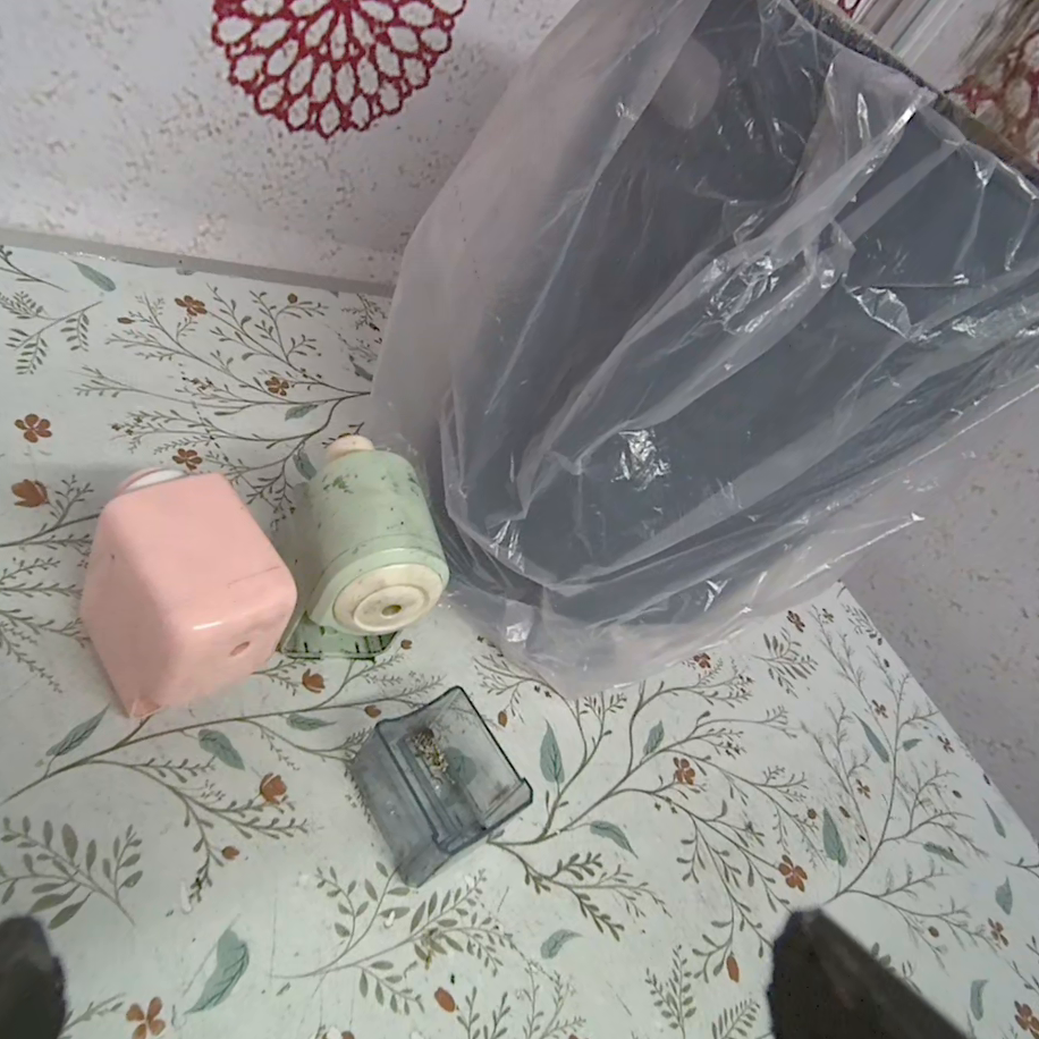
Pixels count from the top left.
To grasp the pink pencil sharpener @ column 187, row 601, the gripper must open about 0.08 metres.
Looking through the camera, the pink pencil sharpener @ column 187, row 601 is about 0.26 metres away.
